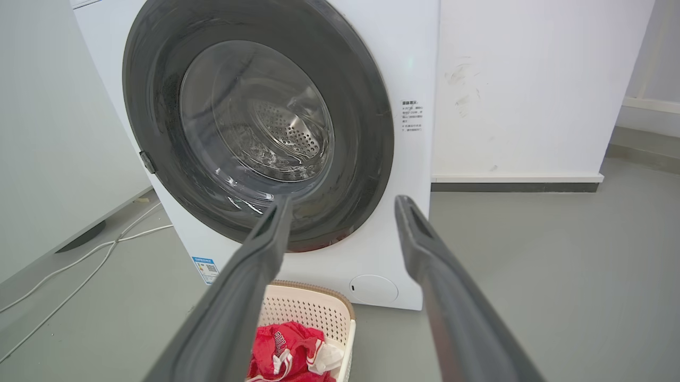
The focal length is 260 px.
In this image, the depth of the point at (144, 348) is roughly 65.4 cm.
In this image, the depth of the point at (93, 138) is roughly 107.2 cm.
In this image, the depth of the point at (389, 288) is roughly 60.3 cm.
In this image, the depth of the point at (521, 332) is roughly 57.1 cm.
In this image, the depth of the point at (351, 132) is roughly 40.0 cm.
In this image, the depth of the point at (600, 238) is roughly 77.3 cm.
